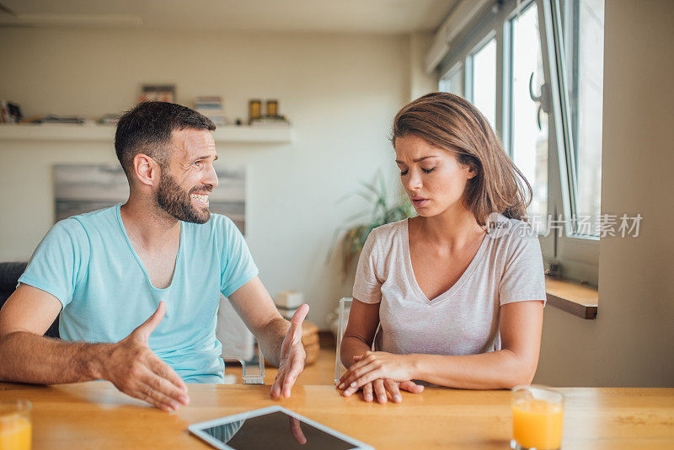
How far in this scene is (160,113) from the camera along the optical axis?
1650 millimetres

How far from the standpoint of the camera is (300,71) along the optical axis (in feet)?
15.0

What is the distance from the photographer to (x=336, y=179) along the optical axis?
15.2 feet

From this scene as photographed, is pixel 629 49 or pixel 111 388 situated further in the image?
pixel 629 49

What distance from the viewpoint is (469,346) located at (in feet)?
4.56

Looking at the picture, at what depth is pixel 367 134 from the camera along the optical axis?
15.1 ft

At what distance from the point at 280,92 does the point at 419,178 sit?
11.0 feet

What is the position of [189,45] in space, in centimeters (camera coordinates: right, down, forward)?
(-126, -153, 452)

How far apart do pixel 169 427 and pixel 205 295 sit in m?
0.72

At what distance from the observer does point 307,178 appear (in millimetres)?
4621

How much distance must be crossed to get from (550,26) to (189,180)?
1.77 metres

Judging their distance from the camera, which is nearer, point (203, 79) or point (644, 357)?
point (644, 357)

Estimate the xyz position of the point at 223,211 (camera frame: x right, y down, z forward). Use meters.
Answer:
(-0.98, -0.12, 4.59)

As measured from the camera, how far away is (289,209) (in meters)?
4.64

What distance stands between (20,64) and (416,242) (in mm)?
4355

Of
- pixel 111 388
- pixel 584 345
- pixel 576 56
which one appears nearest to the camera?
pixel 111 388

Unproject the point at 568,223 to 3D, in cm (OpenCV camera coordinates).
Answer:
(104, -1, 238)

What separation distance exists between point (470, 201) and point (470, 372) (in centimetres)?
53

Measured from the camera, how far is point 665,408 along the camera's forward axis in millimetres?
1021

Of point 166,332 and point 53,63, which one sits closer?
point 166,332

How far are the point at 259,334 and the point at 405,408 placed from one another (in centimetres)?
70

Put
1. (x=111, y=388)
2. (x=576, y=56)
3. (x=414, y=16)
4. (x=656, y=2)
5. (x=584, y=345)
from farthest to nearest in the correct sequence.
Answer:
1. (x=414, y=16)
2. (x=576, y=56)
3. (x=584, y=345)
4. (x=656, y=2)
5. (x=111, y=388)

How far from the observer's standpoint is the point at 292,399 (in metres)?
1.05
